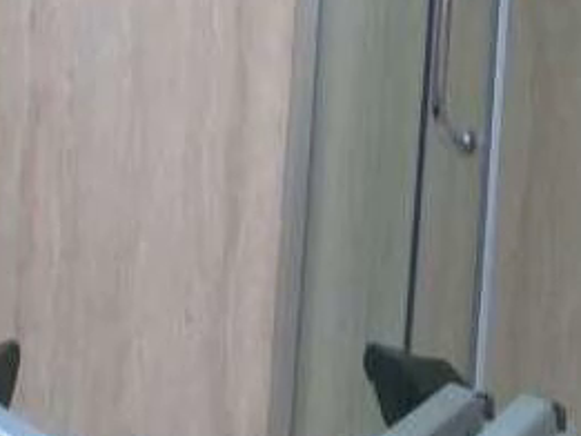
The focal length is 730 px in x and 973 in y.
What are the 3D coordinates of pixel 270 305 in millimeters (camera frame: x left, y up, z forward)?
(39, -107, 1207)

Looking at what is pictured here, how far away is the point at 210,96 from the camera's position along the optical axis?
1.14 meters

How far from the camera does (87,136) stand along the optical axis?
1.09 meters

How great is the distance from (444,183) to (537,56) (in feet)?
1.84

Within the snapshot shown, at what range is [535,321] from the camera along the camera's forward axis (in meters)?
1.33

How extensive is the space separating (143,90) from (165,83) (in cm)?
3.7

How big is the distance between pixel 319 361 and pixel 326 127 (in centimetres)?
27.3

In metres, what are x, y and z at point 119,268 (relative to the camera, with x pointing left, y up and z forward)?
(0.276, -0.061, 1.128)

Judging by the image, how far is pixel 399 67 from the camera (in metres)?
0.89

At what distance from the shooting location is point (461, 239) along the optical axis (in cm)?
79.1

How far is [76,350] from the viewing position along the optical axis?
1123 mm

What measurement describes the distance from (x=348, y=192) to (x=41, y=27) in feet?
1.65

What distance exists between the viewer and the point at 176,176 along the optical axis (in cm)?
113.9

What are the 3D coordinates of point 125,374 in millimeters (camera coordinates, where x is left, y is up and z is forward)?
(269, -190, 1150)

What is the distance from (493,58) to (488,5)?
4.6 cm

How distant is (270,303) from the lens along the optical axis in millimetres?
1207

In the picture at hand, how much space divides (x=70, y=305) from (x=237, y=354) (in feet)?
0.92

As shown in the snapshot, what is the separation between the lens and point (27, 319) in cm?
109.4
